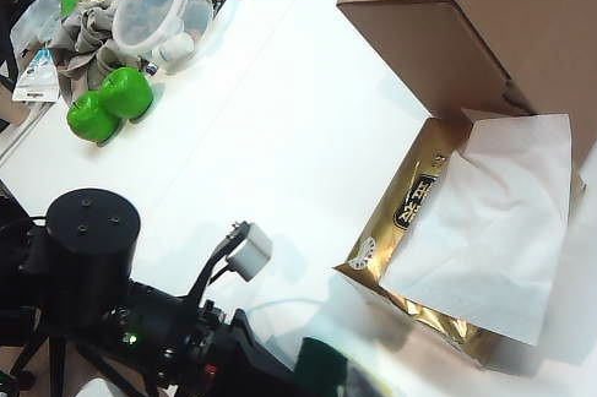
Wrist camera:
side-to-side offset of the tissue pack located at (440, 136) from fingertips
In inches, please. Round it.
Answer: Just about 6 in right.
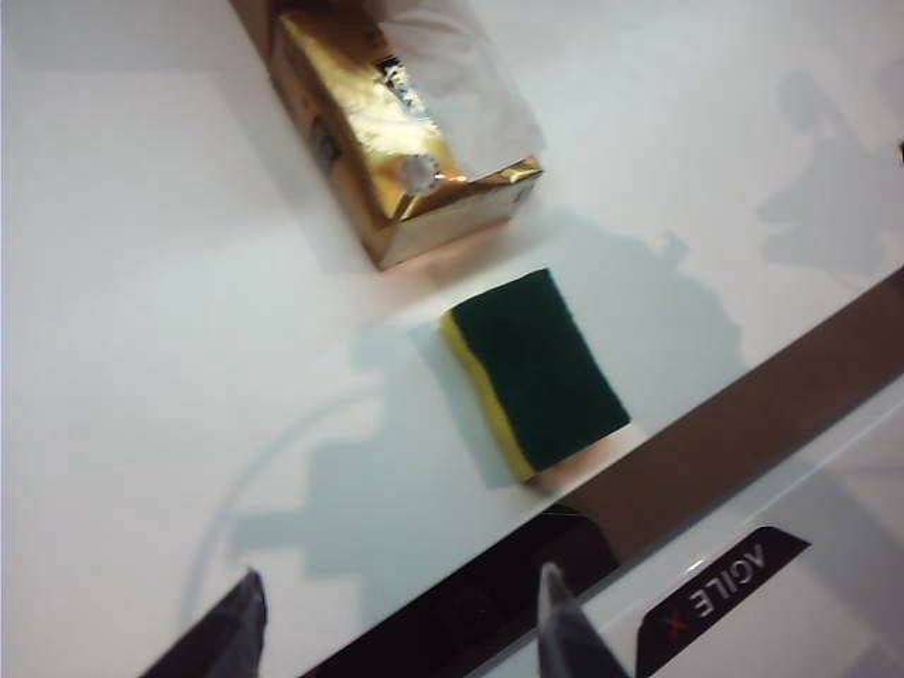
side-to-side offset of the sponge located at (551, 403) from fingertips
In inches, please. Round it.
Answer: Just about 2 in right.
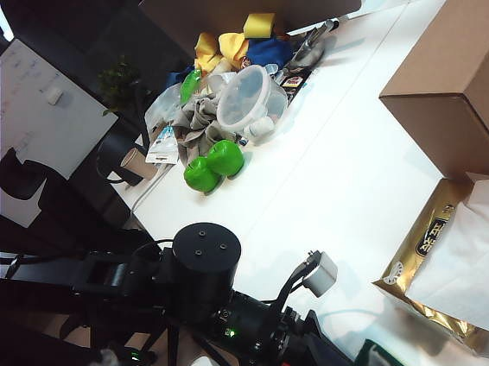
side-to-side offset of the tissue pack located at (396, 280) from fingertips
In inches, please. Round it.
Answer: Just about 4 in right.
